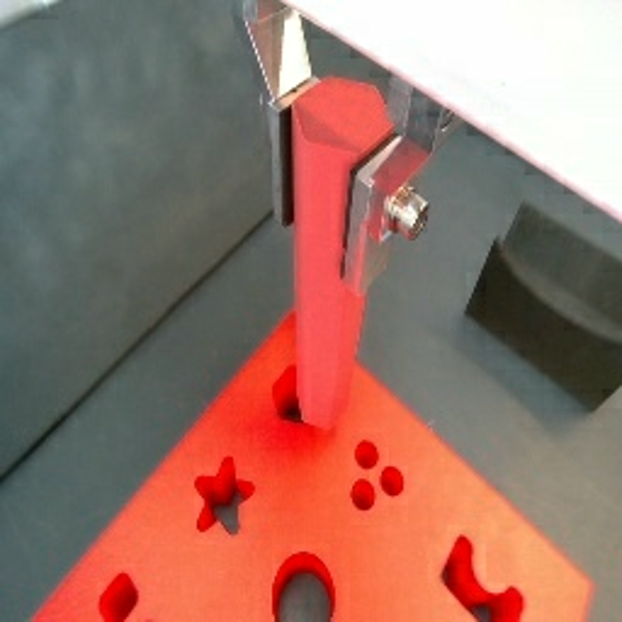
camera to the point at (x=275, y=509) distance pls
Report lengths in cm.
23.6
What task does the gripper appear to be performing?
The gripper appears to be inserting a peg into a matching hole, or removing it from one.
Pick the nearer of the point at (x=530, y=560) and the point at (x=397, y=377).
point at (x=530, y=560)
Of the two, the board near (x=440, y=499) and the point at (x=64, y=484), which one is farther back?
point at (x=64, y=484)
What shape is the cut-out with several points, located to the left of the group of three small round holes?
A star
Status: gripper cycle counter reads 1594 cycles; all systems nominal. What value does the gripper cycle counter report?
The gripper cycle counter reports 1594 cycles.
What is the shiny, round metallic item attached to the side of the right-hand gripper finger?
A metal screw or bolt
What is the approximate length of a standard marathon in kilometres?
A standard marathon is approximately 42.2 kilometres long.
